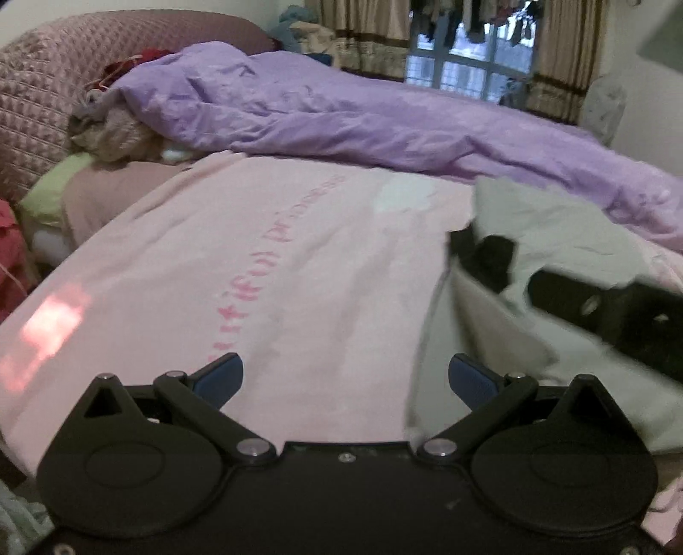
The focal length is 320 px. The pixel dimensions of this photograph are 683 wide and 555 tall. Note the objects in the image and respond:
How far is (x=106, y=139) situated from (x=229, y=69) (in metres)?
0.395

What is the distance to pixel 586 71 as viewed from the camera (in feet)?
5.529

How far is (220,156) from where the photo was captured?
568 mm

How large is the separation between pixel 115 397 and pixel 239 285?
0.249 meters

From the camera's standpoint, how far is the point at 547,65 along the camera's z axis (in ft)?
5.834

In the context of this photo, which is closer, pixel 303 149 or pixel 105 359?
pixel 105 359

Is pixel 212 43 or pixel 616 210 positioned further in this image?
pixel 212 43

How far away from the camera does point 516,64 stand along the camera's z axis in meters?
2.604

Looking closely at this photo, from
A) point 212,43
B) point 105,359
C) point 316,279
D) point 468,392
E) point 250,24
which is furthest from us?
point 250,24

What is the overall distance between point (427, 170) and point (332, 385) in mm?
464

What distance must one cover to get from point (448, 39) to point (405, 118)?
322.2 cm

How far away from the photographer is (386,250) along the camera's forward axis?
1.228ft

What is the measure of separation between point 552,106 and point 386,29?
1.459 m

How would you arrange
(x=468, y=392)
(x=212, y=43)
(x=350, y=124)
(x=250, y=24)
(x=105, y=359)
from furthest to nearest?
(x=250, y=24), (x=212, y=43), (x=350, y=124), (x=105, y=359), (x=468, y=392)

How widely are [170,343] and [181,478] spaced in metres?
0.239

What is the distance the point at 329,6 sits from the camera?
1.856m

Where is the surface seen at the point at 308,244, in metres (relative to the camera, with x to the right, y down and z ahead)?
(-0.047, -0.045, 0.374)

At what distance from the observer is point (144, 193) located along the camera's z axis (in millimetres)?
505

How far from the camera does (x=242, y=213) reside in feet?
1.386

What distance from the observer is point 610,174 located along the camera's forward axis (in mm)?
557

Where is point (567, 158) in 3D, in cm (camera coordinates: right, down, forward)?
(51.3, -29.3, 59.1)

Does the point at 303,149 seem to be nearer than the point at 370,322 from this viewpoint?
No

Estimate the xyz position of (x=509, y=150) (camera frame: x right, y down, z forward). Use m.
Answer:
(0.340, -0.281, 0.584)
